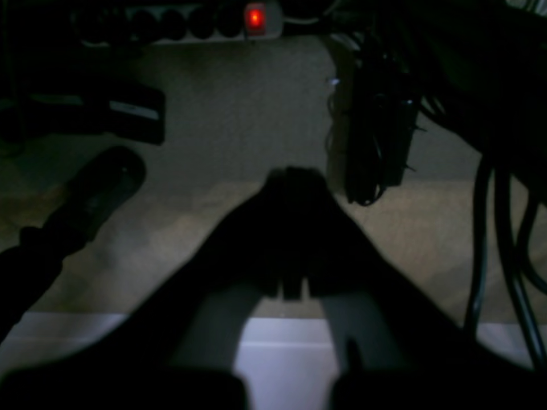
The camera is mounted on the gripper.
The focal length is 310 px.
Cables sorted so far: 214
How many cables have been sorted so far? 214 cables have been sorted so far.
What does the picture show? A dim view of a floor cluttered with dark cables, a power strip with a lit red switch and other dark objects, with a dark gripper shape in the foreground.
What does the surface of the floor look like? It looks dull and slightly mottled, in grey and brownish tones.
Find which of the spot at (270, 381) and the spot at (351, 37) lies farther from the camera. spot at (270, 381)
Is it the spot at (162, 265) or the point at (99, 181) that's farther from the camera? spot at (162, 265)
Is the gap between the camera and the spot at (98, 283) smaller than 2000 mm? Yep.
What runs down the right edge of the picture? Dark cables
